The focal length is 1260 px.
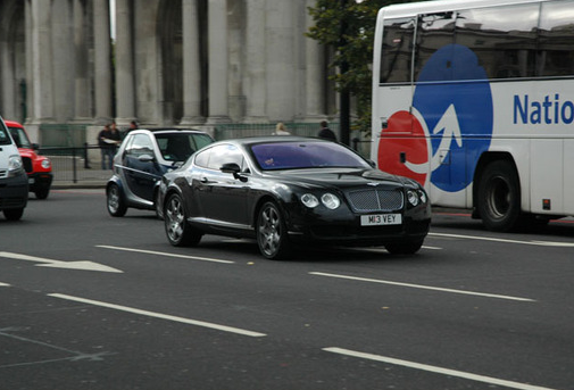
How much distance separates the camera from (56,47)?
210 feet

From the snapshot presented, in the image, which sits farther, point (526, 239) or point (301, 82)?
point (301, 82)

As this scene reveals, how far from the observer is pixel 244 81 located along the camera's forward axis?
49608 mm

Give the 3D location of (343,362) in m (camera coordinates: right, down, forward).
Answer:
(0.36, 1.04, 7.84)

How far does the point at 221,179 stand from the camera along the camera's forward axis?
624 inches

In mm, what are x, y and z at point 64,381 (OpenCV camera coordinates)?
(-1308, 1095, 7392)

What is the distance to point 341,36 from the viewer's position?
30959mm

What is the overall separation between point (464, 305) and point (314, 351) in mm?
2606

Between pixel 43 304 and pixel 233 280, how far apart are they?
7.47 feet

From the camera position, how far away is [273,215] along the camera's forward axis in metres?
14.6

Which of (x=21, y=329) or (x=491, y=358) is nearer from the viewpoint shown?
(x=491, y=358)

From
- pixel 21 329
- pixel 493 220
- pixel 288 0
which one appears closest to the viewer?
pixel 21 329

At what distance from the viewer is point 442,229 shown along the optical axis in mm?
19929

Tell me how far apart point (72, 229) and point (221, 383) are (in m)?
13.8

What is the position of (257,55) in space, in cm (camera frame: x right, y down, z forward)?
(-114, -541, 4857)

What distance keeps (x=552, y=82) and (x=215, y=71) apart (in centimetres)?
3288

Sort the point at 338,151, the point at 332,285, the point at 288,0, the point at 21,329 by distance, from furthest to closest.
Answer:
1. the point at 288,0
2. the point at 338,151
3. the point at 332,285
4. the point at 21,329

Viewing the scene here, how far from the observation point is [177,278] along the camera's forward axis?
1296 centimetres

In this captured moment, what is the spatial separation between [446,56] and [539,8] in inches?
83.7

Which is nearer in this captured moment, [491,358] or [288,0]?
[491,358]

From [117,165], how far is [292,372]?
17.3 meters

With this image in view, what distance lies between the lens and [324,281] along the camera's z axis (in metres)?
12.4

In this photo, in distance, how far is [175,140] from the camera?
23948 millimetres
